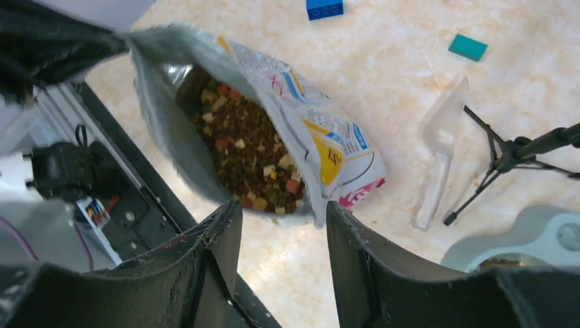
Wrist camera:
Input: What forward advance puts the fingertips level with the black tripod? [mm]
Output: 161
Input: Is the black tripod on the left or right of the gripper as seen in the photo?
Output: right
